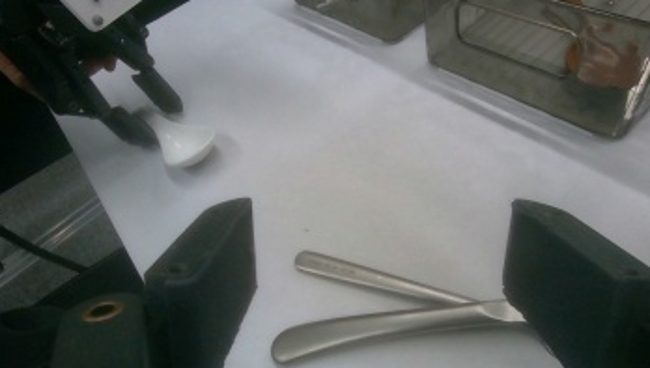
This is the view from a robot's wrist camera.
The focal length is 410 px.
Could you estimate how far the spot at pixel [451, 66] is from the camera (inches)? About 11.9 inches
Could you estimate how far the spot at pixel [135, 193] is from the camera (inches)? About 12.3 inches
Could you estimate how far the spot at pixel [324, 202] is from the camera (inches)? About 10.3 inches
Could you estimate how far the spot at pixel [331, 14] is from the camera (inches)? About 15.4 inches
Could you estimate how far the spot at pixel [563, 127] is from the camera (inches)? About 9.8 inches
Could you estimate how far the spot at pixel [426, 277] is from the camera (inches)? About 8.4 inches
